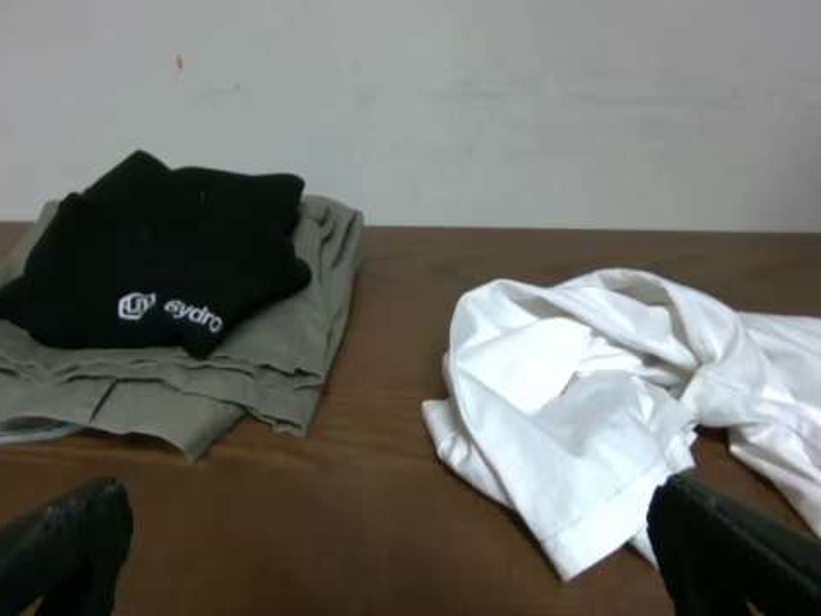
Tell me the along-axis distance from the gripper's tips to the white fabric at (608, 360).
Options: 123 millimeters | 431 millimeters | 66 millimeters | 231 millimeters
231 millimeters
left shift needed to align gripper with the white fabric?
Options: Yes | No
No
